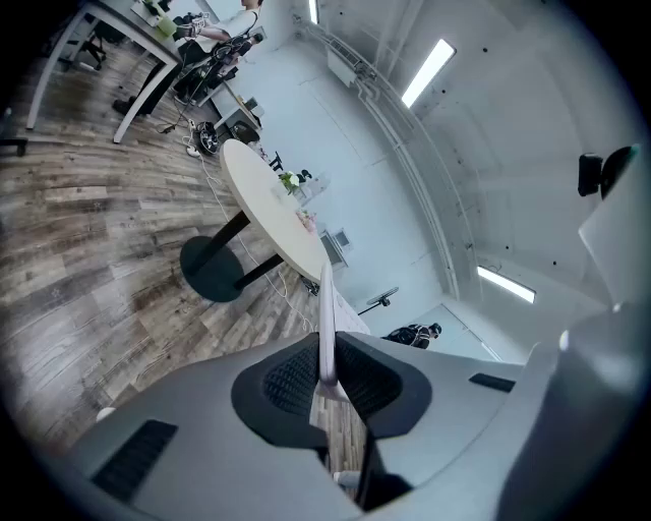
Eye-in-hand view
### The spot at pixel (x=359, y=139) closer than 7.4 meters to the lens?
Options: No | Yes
Yes

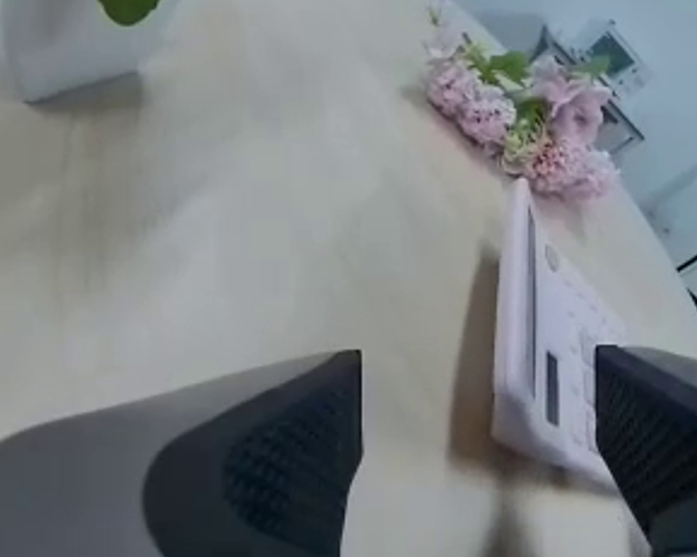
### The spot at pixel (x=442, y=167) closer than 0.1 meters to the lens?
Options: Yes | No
No

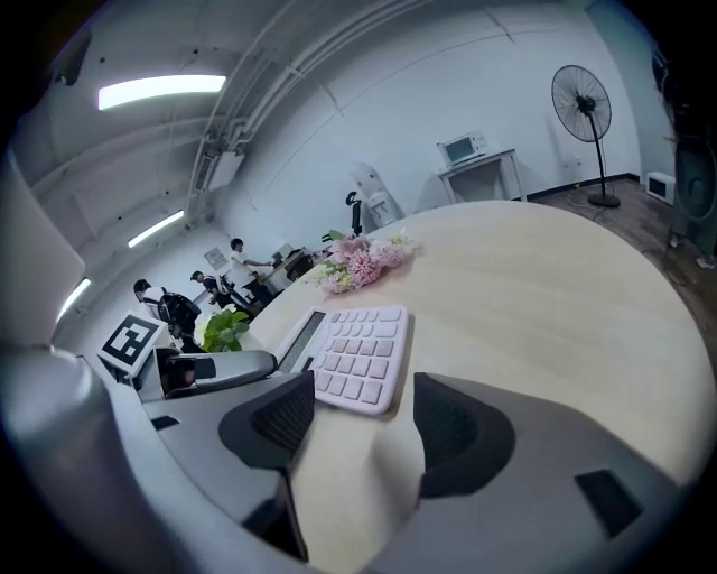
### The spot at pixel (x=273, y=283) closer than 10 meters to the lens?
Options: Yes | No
Yes

